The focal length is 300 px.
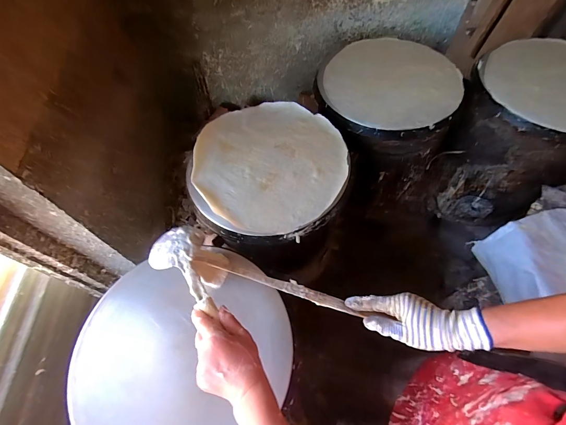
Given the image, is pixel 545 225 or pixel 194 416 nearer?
pixel 194 416

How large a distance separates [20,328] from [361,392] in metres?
1.189

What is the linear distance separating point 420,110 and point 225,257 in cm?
59.7

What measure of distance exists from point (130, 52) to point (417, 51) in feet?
2.960

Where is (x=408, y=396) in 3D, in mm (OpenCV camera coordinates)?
(293, 429, 704)

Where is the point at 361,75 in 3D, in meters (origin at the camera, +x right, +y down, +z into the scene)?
(0.216, -0.374, 0.826)

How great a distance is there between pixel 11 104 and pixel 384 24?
3.384ft

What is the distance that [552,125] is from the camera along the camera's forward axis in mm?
733

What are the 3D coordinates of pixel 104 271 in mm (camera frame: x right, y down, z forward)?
(-553, 181, 931)

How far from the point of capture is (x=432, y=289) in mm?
1430

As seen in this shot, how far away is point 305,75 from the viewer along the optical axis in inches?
45.46

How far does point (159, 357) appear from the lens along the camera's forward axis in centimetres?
52.2

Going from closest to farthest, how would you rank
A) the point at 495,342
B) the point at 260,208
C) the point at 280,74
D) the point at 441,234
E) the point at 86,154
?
1. the point at 495,342
2. the point at 260,208
3. the point at 86,154
4. the point at 280,74
5. the point at 441,234

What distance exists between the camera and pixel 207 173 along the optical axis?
68.2 centimetres

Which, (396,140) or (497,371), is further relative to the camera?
(396,140)

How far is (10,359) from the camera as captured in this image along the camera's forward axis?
903 mm

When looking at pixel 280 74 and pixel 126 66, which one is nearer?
pixel 126 66

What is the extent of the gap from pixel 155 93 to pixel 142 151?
0.234 m

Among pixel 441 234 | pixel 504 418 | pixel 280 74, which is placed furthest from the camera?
pixel 441 234

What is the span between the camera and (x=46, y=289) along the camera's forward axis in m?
0.991

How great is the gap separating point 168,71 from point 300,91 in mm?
501

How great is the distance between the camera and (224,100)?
1225 millimetres

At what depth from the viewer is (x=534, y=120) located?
2.452 feet
